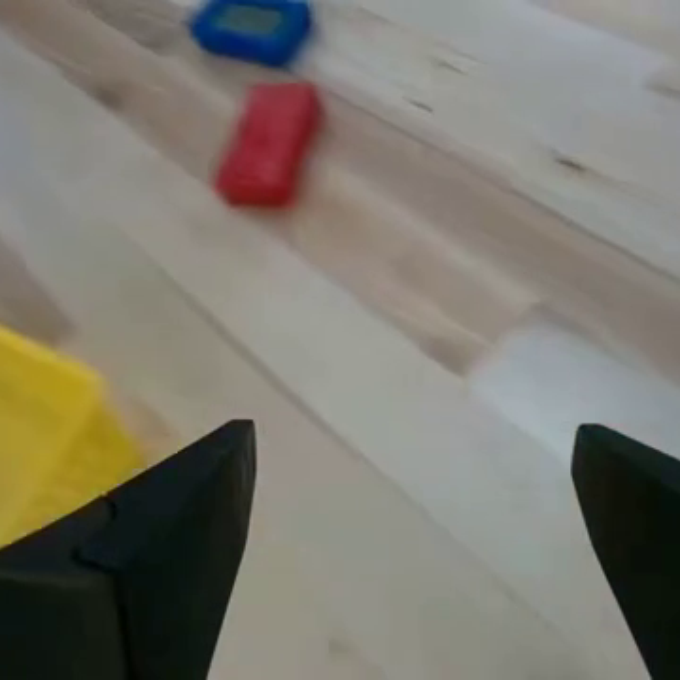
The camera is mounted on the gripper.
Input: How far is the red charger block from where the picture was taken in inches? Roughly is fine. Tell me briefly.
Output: Roughly 11 in.
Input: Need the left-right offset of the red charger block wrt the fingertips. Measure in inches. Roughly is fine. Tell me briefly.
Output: That's 2 in left.
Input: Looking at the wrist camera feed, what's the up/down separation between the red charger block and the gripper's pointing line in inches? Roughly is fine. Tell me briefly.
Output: Just 2 in up.
